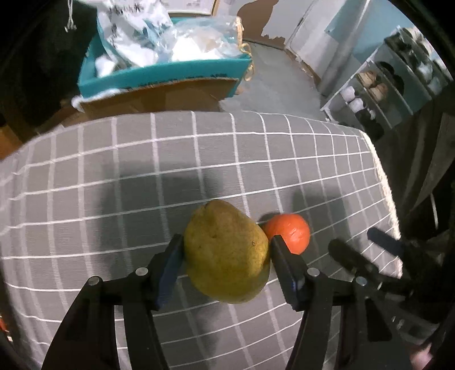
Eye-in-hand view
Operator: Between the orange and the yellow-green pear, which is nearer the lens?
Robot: The yellow-green pear.
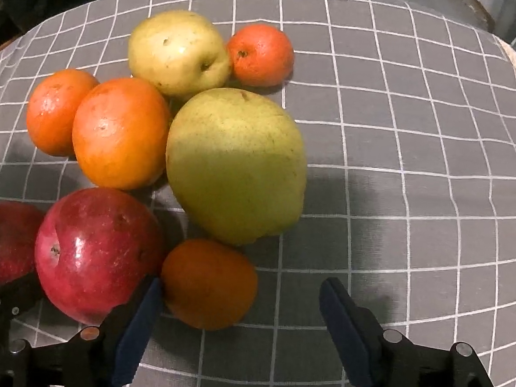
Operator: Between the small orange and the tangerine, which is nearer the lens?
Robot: The small orange.
